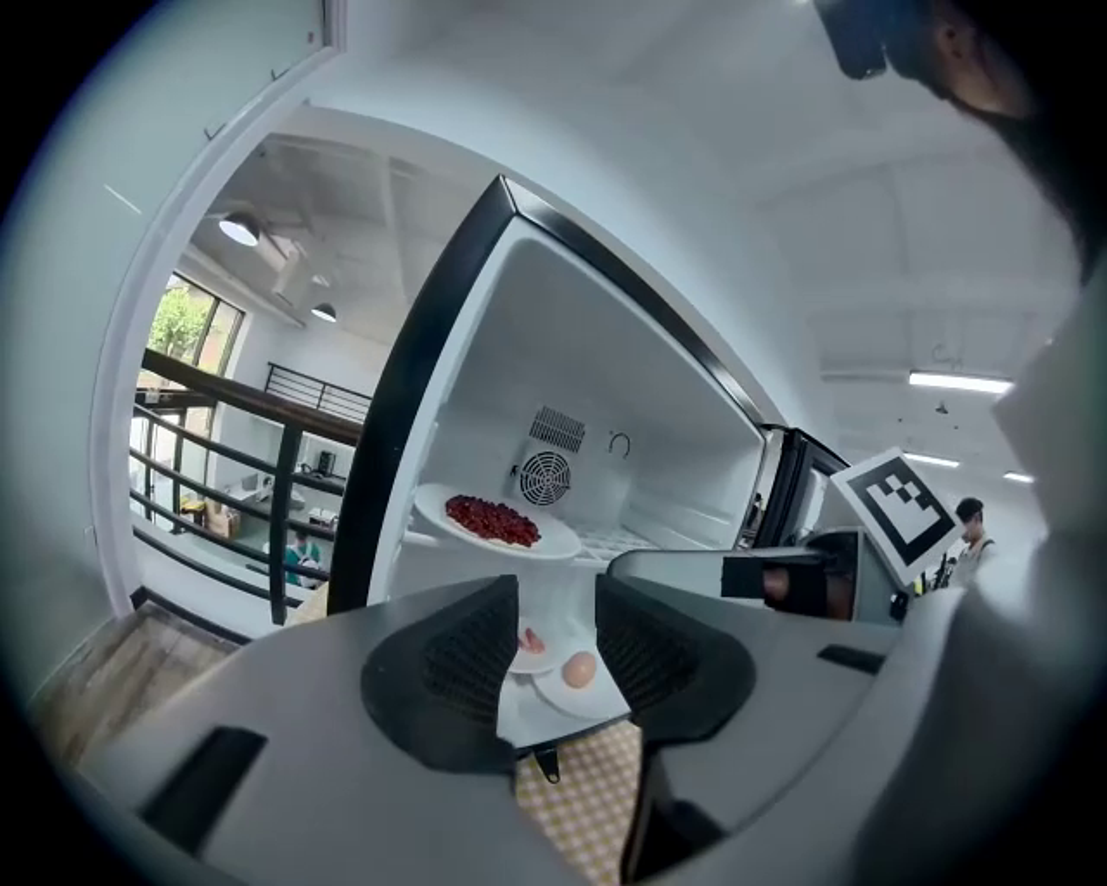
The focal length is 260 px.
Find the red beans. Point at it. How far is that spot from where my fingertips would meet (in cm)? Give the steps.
Where the fingertips would meet: pixel (573, 565), depth ≈ 11.0 cm
Red beans: pixel (492, 518), depth ≈ 22.0 cm
Forward = object depth - fingertip depth = 22.0 - 11.0 = 11.0 cm
Right of the fingertips ≈ -6.4 cm
Down from the fingertips ≈ 1.0 cm
Distance = √(forward² + right² + down²) = √(11.0² + (-6.4)² + 1.0²) = 12.8 cm
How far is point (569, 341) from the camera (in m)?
0.226
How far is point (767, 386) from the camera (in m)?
1.825
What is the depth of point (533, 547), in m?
0.202
